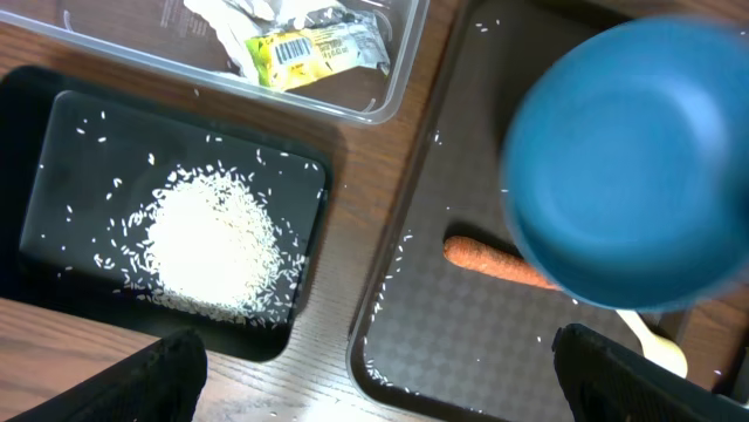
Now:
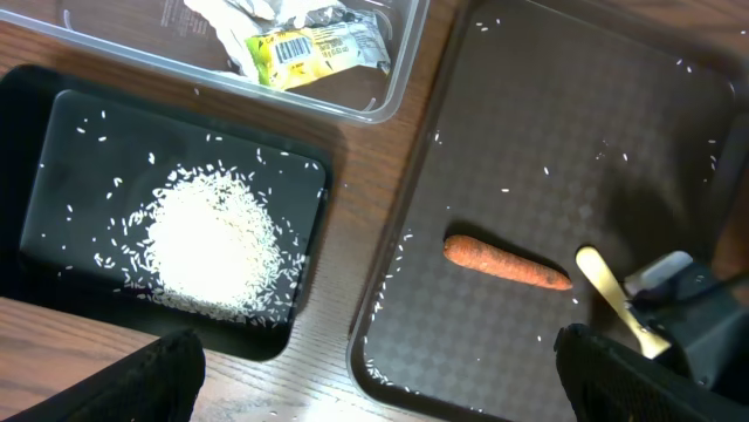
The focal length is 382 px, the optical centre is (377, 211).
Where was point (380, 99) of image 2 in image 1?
[380, 99]
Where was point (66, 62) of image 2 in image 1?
[65, 63]
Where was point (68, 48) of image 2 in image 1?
[67, 49]
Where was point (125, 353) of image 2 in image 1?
[126, 354]
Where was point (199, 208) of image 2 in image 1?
[199, 208]
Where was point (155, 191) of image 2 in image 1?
[154, 192]
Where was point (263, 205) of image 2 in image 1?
[263, 206]
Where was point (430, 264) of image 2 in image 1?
[430, 265]
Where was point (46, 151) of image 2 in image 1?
[45, 152]
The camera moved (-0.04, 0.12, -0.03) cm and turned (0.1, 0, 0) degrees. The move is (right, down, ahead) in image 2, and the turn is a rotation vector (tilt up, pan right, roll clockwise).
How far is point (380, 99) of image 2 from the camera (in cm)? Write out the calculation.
Match in image 1: (380, 99)
Lens distortion: small
Without the rotation = (380, 99) rotated by (-0.1, 0, 0) degrees = (380, 100)
Disparity in y = 100 - 99 = 1 px, too small to triangulate
Depth by eye ≈ 34.8 cm
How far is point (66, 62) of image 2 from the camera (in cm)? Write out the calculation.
Match in image 1: (65, 63)
Lens distortion: small
Without the rotation = (65, 63) rotated by (-0.1, 0, 0) degrees = (65, 64)
Disparity in y = 64 - 62 = 2 px, too small to triangulate
Depth by eye ≈ 33.4 cm
